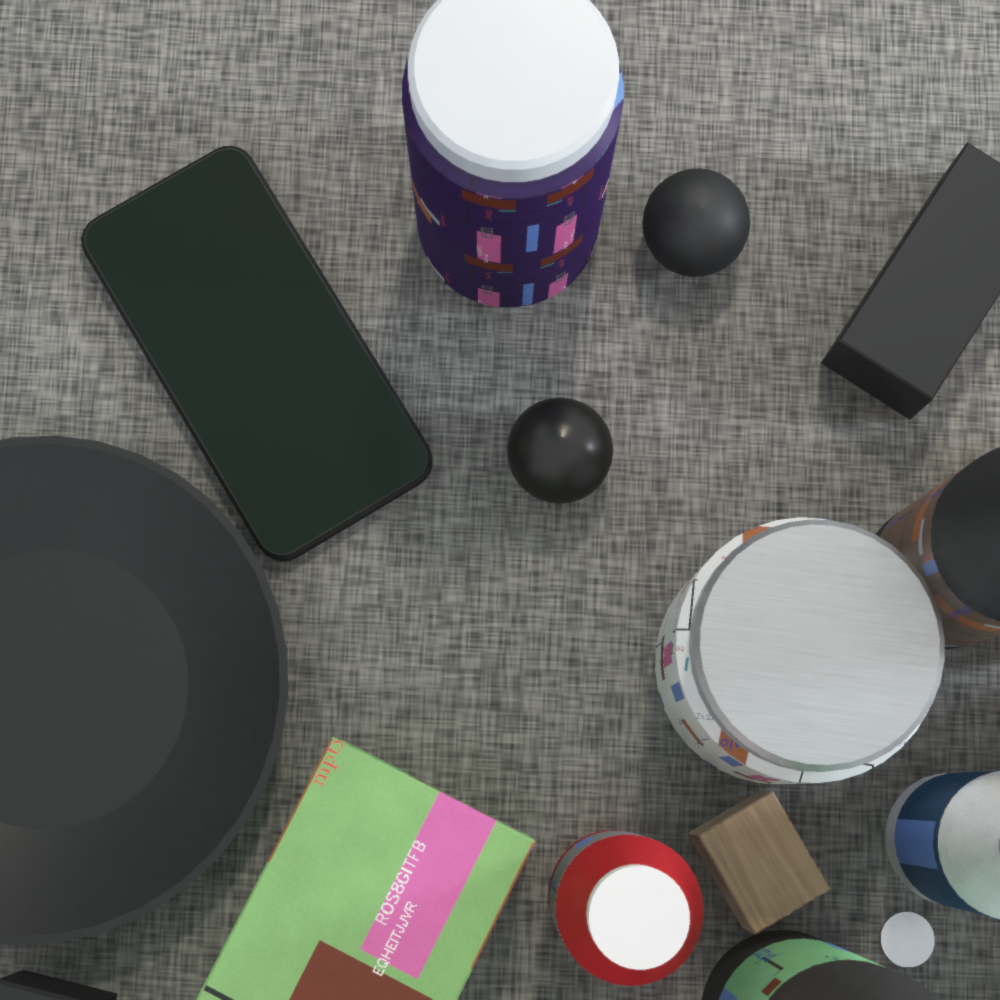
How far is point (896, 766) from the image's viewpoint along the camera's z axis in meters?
0.64

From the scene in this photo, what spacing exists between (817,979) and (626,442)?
0.760 ft

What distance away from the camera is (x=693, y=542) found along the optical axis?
2.146 ft

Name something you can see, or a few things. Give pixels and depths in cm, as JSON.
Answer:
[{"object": "ball", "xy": [696, 222], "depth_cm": 63.4}, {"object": "block", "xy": [759, 861], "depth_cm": 60.3}]

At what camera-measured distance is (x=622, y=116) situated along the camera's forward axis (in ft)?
2.23

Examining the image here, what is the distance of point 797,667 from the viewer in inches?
21.61

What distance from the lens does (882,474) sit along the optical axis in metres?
0.66

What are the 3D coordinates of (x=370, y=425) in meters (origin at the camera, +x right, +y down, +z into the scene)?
(-0.048, -0.028, 0.652)

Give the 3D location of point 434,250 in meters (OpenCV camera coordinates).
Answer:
(-0.024, -0.090, 0.635)

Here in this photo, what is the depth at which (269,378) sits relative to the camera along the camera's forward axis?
655mm

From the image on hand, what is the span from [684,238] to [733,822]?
20.8 cm

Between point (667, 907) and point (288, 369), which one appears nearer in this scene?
point (667, 907)

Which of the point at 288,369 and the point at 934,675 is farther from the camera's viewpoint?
the point at 288,369

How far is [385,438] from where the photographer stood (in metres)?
0.65

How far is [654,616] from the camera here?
0.65 m

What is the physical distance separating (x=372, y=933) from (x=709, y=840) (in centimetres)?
12.2

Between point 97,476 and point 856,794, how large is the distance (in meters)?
0.30

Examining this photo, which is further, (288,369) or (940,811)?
(288,369)
